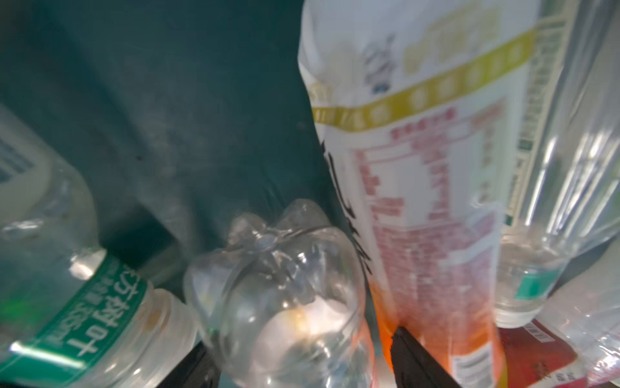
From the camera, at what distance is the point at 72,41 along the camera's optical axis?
0.069 meters

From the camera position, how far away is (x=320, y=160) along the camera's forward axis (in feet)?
0.330

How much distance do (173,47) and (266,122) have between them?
37 millimetres

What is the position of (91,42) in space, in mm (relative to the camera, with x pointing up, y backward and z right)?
(51, -70, -69)

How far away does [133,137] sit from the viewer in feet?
0.271

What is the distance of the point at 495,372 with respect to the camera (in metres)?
0.098

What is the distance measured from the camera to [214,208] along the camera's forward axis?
0.327 feet

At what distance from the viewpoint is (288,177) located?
101 millimetres

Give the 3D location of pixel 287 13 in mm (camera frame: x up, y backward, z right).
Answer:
(66, -77, -7)

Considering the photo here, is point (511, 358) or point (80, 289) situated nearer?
point (80, 289)

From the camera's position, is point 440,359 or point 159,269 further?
point 159,269

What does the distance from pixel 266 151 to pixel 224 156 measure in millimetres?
18

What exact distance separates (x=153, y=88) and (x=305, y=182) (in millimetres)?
67

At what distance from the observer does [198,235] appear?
0.103 metres

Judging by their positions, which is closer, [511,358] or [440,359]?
[440,359]

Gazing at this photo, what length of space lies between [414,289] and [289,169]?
0.067 m

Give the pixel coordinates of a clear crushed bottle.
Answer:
(275, 288)

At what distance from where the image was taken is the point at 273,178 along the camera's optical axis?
3.91 inches
